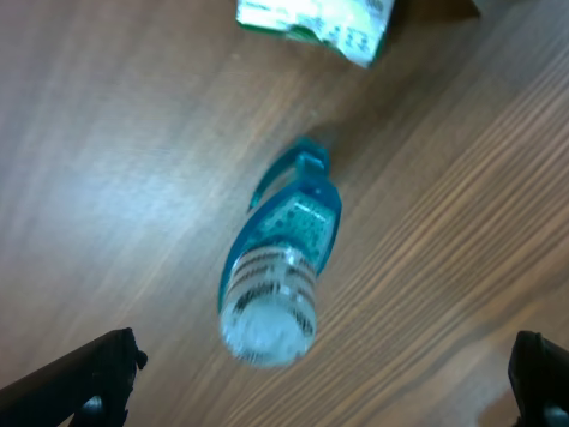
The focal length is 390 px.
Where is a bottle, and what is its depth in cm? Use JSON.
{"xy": [280, 252], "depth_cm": 14.1}
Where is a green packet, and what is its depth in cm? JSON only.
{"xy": [339, 20], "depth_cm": 22.3}
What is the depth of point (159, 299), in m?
0.316
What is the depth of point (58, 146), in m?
0.272
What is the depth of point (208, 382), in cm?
34.7
